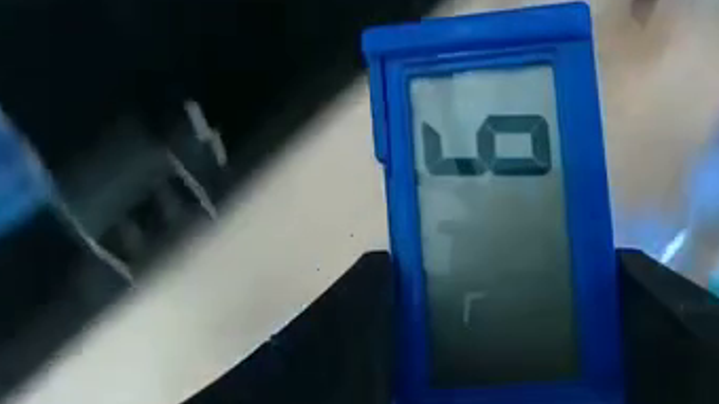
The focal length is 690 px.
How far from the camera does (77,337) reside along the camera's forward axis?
30.6 centimetres

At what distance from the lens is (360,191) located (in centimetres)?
31.2

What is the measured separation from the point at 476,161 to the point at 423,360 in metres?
0.03

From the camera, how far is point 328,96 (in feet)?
1.11

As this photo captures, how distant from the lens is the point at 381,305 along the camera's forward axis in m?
0.09

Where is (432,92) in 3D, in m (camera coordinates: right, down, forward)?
(0.011, -0.016, 0.101)

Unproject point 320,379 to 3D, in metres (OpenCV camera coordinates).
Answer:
(-0.004, 0.017, 0.068)

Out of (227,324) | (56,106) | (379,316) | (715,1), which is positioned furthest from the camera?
(56,106)

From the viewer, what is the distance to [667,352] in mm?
78

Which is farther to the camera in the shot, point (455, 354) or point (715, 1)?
point (715, 1)

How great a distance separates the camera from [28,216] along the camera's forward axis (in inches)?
13.27

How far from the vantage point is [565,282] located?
9.4cm

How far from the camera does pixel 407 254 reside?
3.94 inches

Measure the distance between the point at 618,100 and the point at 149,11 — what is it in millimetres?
248

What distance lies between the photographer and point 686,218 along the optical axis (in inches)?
10.09

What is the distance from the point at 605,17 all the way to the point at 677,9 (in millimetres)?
37

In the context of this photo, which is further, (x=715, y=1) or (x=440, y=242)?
(x=715, y=1)

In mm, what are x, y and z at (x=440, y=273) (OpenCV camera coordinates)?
(12, 10, 99)

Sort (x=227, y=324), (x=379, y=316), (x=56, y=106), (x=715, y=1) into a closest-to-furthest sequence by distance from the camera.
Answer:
1. (x=379, y=316)
2. (x=227, y=324)
3. (x=715, y=1)
4. (x=56, y=106)

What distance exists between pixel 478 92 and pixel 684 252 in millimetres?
196

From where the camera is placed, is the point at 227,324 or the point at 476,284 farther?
the point at 227,324

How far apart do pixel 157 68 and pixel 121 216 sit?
8.6 centimetres

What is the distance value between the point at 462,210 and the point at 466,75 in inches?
0.78
